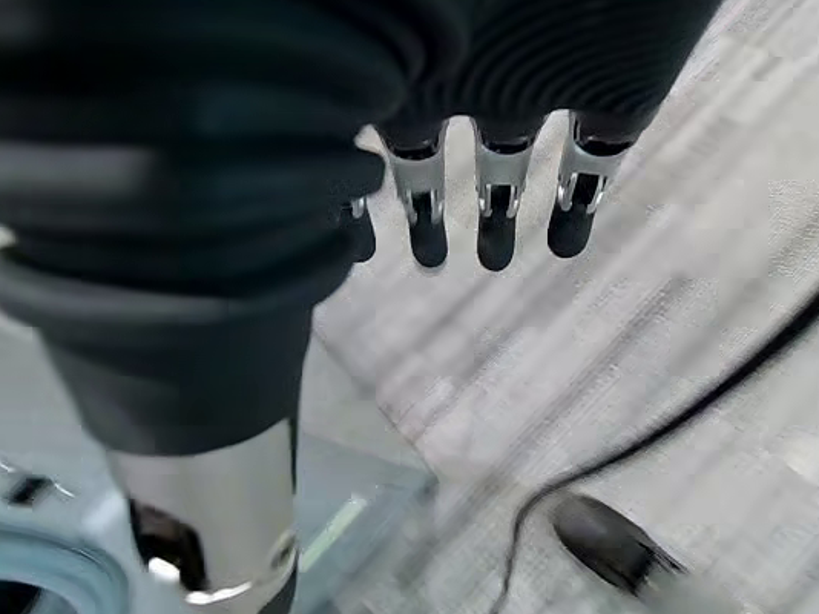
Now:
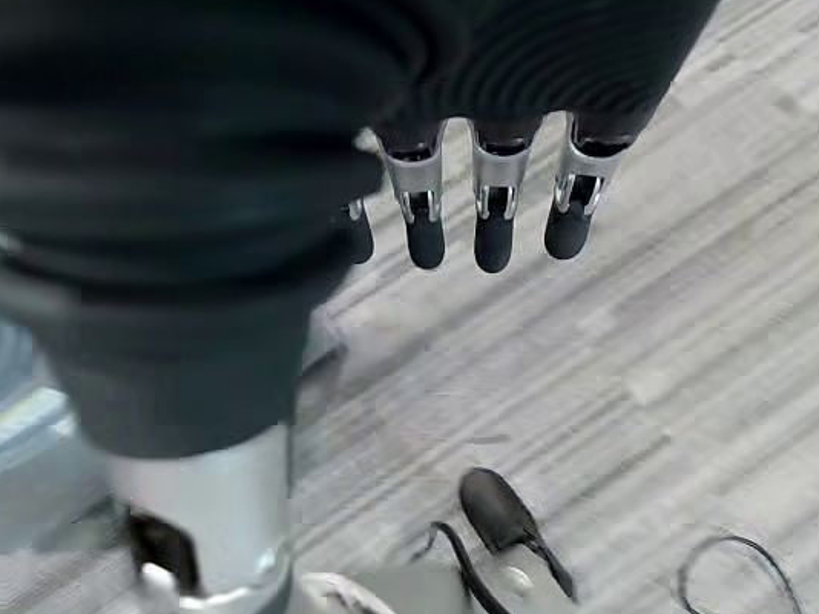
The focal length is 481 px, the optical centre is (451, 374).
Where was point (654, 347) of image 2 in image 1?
[807, 412]
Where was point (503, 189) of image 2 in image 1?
on the gripper
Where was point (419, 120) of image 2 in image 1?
on the gripper
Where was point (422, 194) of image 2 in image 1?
on the gripper
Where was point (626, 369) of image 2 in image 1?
[781, 445]
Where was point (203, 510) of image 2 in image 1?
on the gripper
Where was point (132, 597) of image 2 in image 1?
out of view
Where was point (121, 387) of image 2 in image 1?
on the gripper
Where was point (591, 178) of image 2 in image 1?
on the gripper
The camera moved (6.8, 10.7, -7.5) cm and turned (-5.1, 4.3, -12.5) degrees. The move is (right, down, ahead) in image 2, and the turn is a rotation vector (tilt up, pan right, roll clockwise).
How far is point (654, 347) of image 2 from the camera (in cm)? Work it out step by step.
Match in image 1: (807, 412)
Lens distortion: small
With the camera's turn undone = (807, 412) rotated by (5.1, -4.3, 12.5) degrees = (740, 436)
Parallax in y = 436 − 347 = 89 px
Pixels from centre = 436 − 374 = 62 px
Depth = (focal length × move down − pixels from centre × move ahead) / parallax = (481 × 10.7 − 62 × (-7.5)) / 89 = (5146.7 − (-465)) / 89 = 5611.7 / 89 = 63.1 cm
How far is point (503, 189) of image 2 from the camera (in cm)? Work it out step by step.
Match in image 1: it moves with the camera, so can't triangulate
Depth by eye ≈ 15.7 cm
